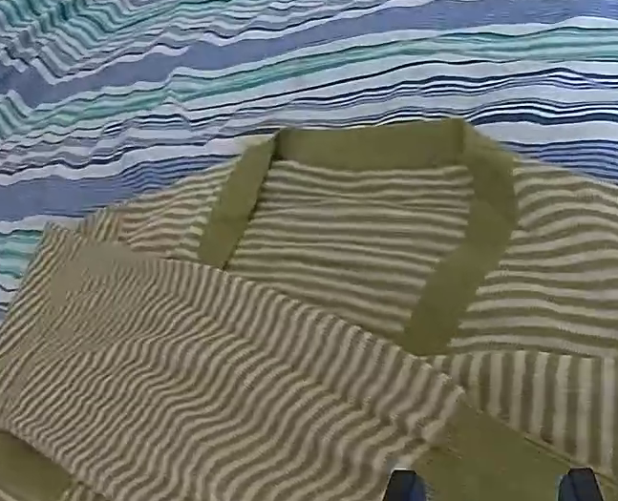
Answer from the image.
Which is closest to the camera between the surface at (40,19) and the surface at (150,350)? Answer in a sentence.
Answer: It's the surface at (150,350).
Estimate the distance that separates the surface at (287,11) and the surface at (40,19). Tell me briefly.
Answer: 52.2 centimeters
Which is nearer to the camera, would you say: the surface at (467,49) or the surface at (187,450)? Answer in a sentence.
Answer: The surface at (187,450) is closer.
